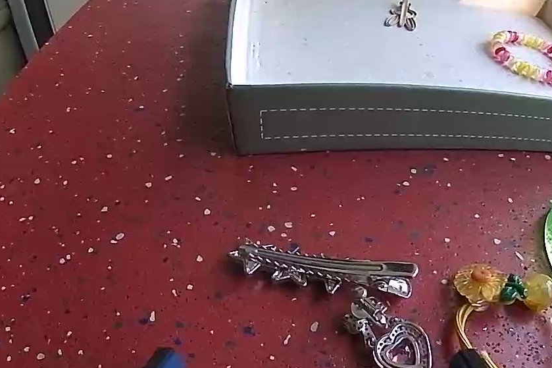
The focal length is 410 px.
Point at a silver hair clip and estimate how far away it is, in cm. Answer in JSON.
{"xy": [390, 277], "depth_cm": 13.6}
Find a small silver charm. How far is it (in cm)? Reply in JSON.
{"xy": [401, 348], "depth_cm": 12.6}
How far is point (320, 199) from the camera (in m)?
0.165
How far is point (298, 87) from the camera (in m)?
0.150
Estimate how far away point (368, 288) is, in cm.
14.0
